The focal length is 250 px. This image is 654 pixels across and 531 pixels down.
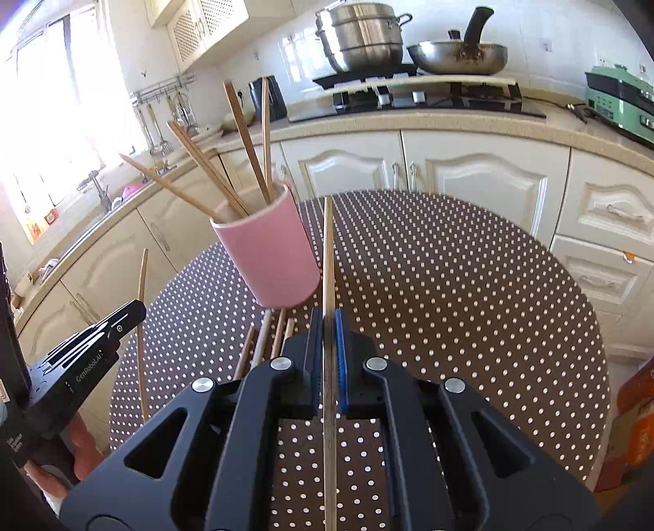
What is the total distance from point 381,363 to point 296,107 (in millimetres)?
1497

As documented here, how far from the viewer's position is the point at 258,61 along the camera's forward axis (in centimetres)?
118.2

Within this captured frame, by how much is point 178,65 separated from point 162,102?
0.956 feet

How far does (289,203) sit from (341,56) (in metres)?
0.717

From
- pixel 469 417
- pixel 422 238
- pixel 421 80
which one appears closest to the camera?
pixel 469 417

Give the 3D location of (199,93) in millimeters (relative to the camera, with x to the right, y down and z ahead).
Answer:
(-858, -1044, 1268)

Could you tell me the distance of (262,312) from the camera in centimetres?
26.6

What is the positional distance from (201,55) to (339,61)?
934mm

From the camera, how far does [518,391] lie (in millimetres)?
127

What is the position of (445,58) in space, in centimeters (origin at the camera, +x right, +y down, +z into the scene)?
(30.3, -50.3, 46.1)

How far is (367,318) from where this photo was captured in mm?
227

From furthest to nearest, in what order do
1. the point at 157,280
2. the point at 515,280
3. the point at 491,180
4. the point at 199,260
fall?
the point at 157,280 → the point at 491,180 → the point at 199,260 → the point at 515,280

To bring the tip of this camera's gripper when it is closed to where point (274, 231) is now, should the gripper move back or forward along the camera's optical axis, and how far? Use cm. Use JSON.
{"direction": "forward", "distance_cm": 8.5}

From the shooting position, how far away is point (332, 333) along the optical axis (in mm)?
122

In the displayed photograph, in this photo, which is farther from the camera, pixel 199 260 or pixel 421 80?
pixel 421 80

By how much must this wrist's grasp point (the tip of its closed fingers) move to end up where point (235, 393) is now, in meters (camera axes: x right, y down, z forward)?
(-0.032, 0.011, -0.059)

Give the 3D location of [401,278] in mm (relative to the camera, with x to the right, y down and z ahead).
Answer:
(75, 28, 255)

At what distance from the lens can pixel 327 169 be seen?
74.0 cm

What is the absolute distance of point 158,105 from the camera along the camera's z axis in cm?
108.6

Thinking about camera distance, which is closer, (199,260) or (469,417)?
(469,417)

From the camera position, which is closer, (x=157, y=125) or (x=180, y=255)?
(x=180, y=255)

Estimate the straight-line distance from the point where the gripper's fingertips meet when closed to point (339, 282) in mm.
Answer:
145

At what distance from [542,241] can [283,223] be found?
2.052 feet

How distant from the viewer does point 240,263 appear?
23.1cm

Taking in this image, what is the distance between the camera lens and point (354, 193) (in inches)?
16.83

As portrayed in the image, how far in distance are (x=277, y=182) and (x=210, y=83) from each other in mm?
1678

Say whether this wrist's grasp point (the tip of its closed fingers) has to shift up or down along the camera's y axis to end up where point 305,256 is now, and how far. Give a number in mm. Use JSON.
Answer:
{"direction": "up", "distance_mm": 31}
